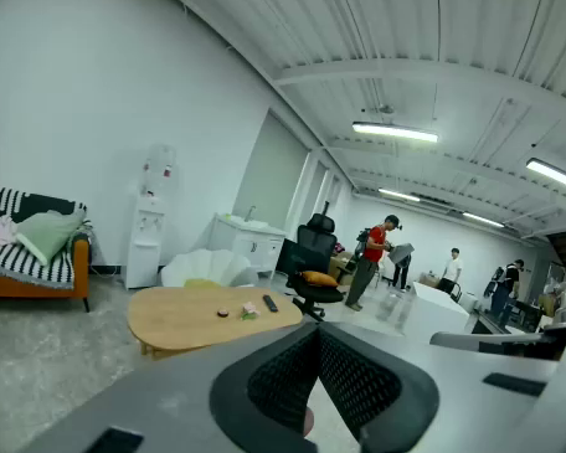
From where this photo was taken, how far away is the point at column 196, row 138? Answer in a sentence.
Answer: In this image, the depth of the point at column 196, row 138 is roughly 1.85 m.
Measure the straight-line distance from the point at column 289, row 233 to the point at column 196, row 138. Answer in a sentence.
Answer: Between the point at column 289, row 233 and the point at column 196, row 138, the distance is 2.47 m.
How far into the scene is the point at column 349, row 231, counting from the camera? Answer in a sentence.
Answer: In camera coordinates, the point at column 349, row 231 has a depth of 4.90 m.
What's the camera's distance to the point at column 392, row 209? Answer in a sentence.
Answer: From the viewpoint of this photo, the point at column 392, row 209 is 4.42 m away.
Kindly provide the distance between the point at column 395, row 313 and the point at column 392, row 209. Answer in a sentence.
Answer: The point at column 392, row 209 lies at a distance from the point at column 395, row 313 of about 2.86 m.
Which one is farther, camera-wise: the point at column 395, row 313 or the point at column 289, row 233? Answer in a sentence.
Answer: Between the point at column 395, row 313 and the point at column 289, row 233, the object deeper in the scene is the point at column 289, row 233.
